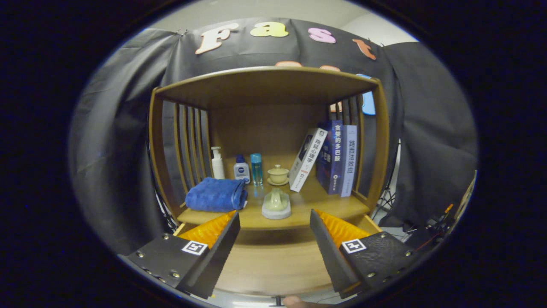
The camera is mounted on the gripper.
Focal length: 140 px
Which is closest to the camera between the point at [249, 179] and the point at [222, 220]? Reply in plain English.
That would be the point at [222, 220].
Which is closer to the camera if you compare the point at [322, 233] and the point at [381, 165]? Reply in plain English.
It's the point at [322, 233].
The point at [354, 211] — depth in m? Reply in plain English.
The depth is 0.310 m.
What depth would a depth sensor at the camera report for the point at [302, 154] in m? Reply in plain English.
Depth: 0.510 m.
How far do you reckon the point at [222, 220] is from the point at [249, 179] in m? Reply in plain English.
I get 0.450 m.
